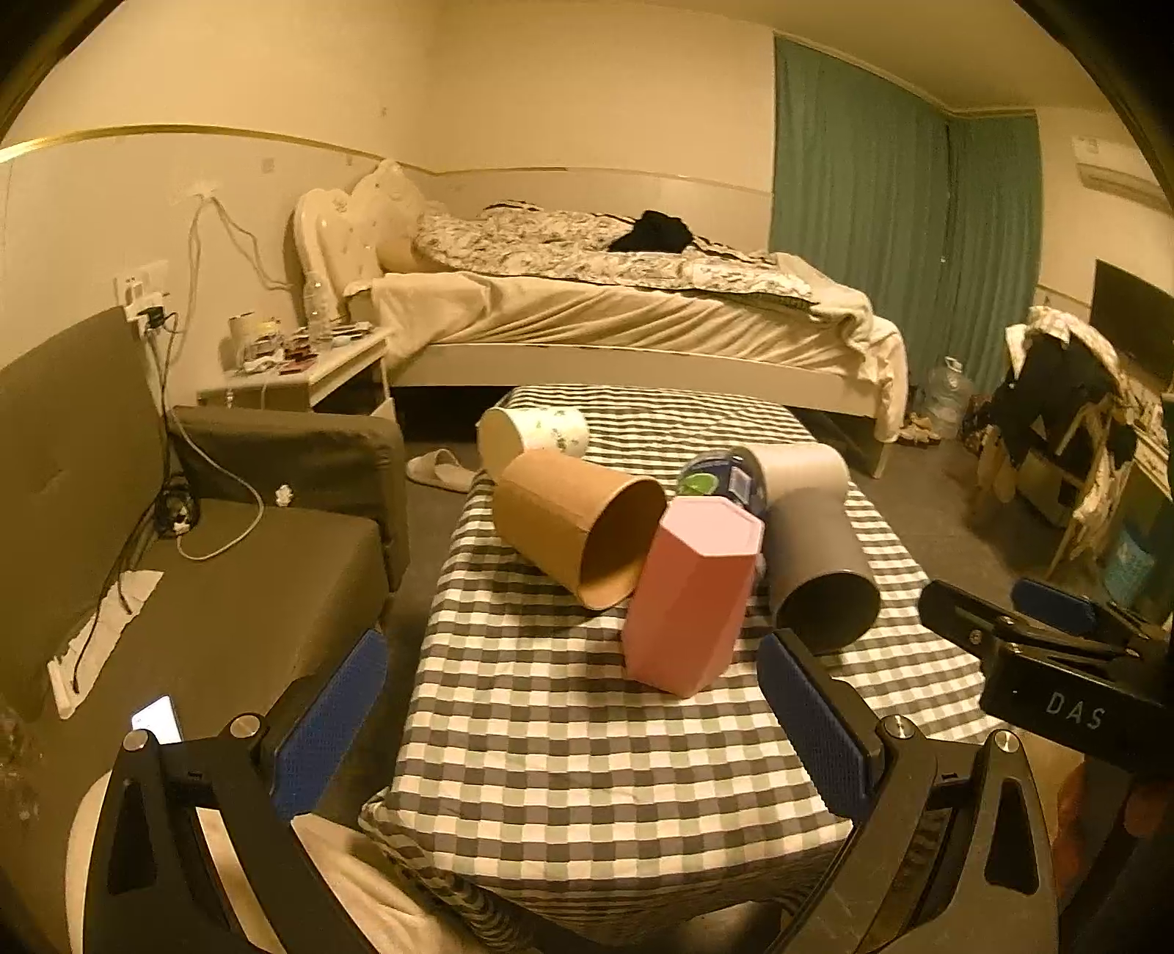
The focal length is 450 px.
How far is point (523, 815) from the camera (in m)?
0.168
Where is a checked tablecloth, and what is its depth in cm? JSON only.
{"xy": [558, 734], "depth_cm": 20.6}
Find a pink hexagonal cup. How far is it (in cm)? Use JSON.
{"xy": [690, 595], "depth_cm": 19.7}
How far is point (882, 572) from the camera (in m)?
0.310
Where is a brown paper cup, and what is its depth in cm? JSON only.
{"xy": [573, 525], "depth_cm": 24.3}
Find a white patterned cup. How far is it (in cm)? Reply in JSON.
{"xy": [536, 434], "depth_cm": 36.6}
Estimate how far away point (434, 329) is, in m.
1.285
